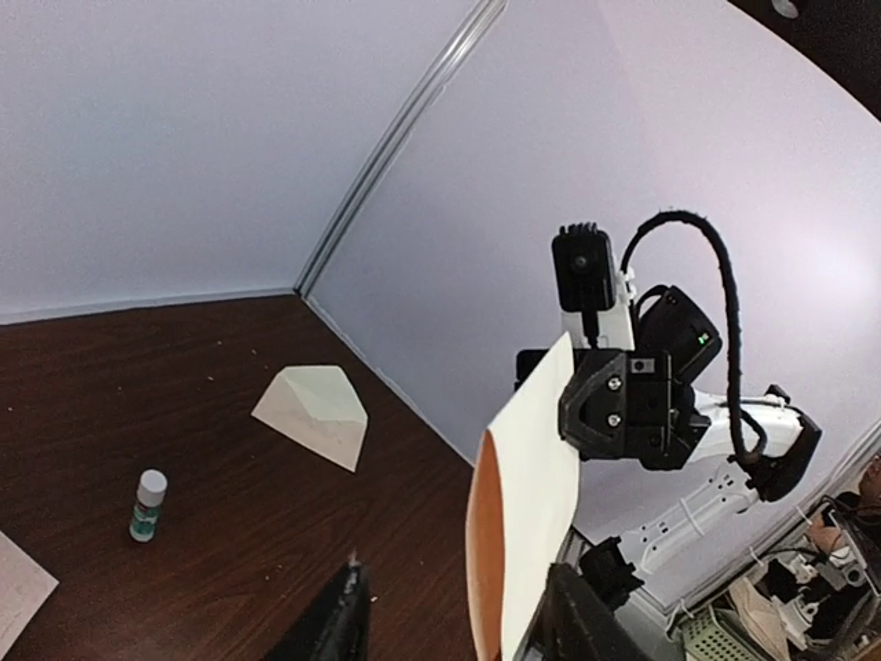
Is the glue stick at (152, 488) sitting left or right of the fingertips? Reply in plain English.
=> Relative to the end effector, the glue stick at (152, 488) falls on the left.
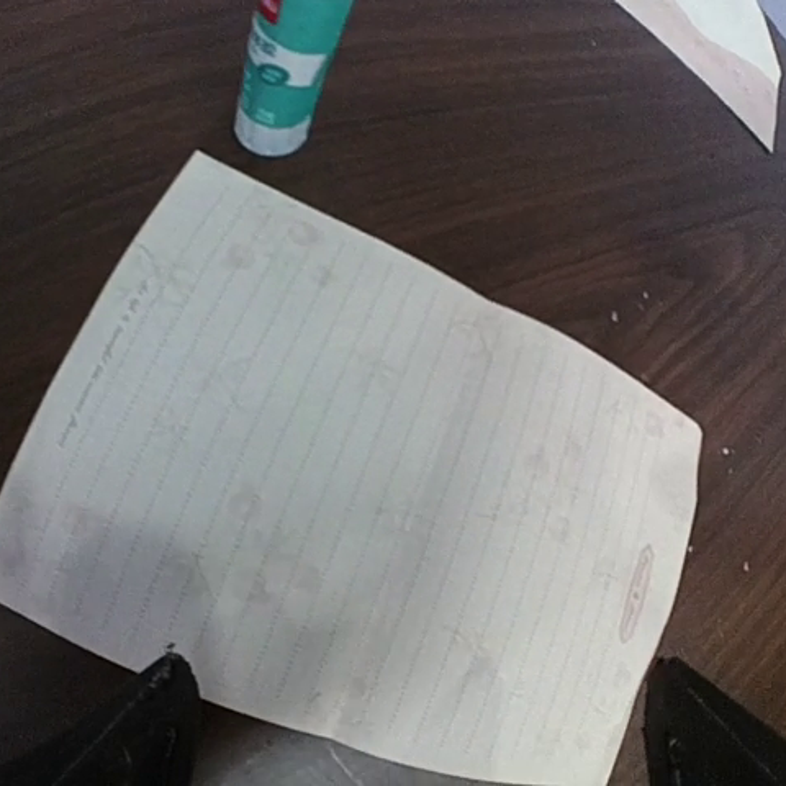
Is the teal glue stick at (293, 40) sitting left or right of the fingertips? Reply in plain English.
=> Relative to the end effector, the teal glue stick at (293, 40) falls on the left.
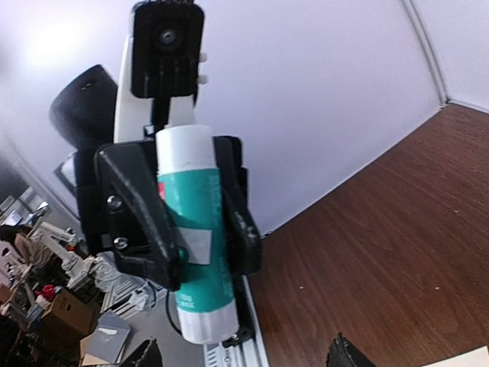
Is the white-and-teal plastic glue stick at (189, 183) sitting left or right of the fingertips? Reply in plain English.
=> Relative to the end effector, the white-and-teal plastic glue stick at (189, 183) falls on the left.
